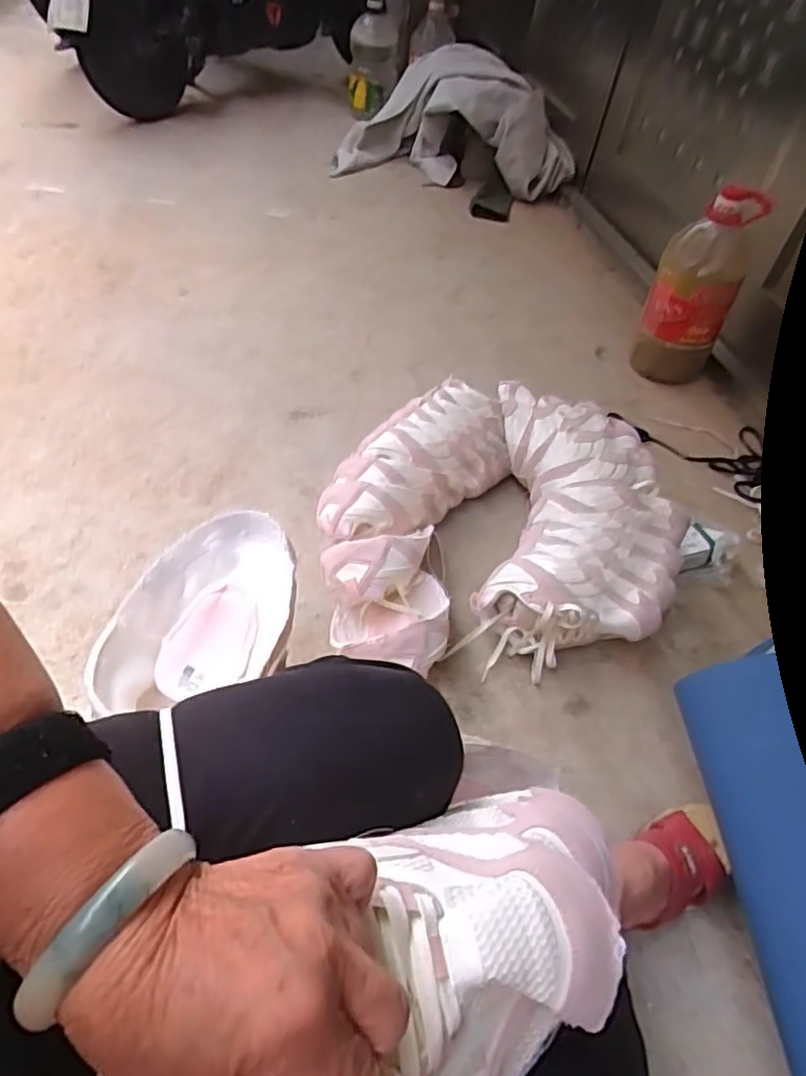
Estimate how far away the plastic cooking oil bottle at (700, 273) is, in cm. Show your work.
Opposite edges: (735, 184), (658, 383)
Actual size ≈ 38.4 cm
Size in the image = √((735 - 658)² + (383 - 184)²) = 213 px
Focal length ≈ 660 px
Distance from the camera = focal length × actual size / size in the image = 660 × 38.4 / 213 = 119.0 cm
